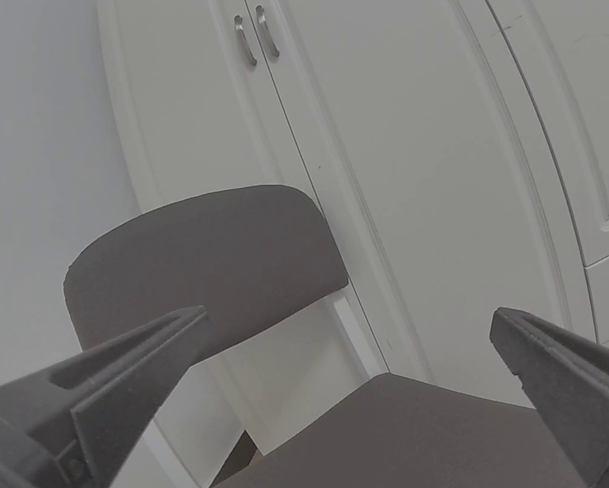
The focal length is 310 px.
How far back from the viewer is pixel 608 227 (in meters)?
0.39

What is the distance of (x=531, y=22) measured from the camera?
0.33m

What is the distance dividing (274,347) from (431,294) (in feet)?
1.07

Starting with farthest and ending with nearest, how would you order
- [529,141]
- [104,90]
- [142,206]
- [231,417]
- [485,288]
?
[231,417], [104,90], [142,206], [485,288], [529,141]

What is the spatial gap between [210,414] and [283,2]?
3.453 feet

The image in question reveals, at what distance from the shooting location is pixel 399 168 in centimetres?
47.5

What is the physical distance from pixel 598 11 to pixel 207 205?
2.391 ft

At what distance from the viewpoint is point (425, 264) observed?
0.51 metres

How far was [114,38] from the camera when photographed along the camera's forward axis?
58.9 centimetres

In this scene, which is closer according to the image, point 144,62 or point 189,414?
point 144,62

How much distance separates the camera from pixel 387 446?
0.35 metres

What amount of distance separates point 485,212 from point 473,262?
0.287ft

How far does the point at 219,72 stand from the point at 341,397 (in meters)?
0.68

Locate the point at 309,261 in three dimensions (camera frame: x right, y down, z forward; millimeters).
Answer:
(6, 27, 479)

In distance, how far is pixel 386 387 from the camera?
46.6 cm

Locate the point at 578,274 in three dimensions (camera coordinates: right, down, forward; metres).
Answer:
(0.470, 0.084, 0.431)

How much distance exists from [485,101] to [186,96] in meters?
0.56

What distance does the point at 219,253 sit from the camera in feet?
1.40

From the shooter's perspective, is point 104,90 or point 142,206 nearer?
point 142,206

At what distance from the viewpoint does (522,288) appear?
1.539 feet

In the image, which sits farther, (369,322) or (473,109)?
(369,322)

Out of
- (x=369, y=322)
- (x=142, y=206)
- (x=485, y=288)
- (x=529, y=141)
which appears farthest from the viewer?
(x=142, y=206)

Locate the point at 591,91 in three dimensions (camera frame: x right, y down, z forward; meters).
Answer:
(0.474, -0.223, 0.336)
